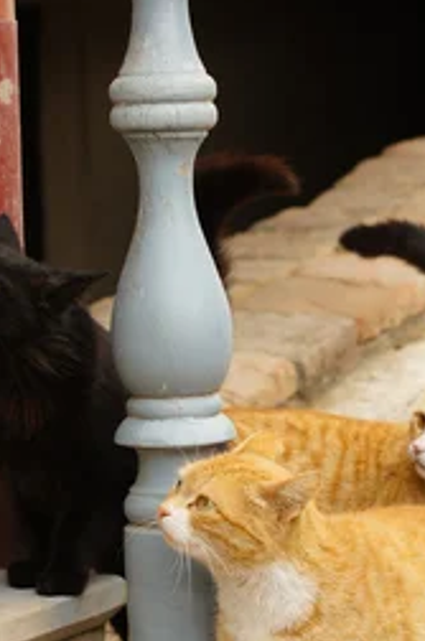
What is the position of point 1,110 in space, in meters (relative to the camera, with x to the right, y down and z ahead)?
(-0.31, -0.31, 3.13)

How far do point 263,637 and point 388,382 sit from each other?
2350 mm

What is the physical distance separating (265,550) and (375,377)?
7.89ft

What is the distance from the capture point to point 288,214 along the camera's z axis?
6199 millimetres

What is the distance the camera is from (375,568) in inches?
108

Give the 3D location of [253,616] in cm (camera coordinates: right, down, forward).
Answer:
(5, 38, 270)

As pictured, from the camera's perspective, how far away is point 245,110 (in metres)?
8.59

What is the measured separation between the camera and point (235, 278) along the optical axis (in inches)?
220

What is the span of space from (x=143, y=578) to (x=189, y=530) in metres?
0.17

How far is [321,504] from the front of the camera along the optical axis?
3.52 meters

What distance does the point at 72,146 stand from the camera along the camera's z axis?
751 centimetres

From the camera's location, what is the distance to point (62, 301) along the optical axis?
9.90ft

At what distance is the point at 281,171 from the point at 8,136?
61 cm

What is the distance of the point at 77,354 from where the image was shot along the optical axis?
3.02 meters

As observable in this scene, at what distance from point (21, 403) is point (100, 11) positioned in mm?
4801

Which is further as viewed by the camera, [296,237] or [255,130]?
[255,130]

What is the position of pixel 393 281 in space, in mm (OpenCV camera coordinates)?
(469, -102, 5504)

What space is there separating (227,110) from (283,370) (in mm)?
3805

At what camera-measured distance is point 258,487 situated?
266cm

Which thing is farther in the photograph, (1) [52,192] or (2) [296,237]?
(1) [52,192]
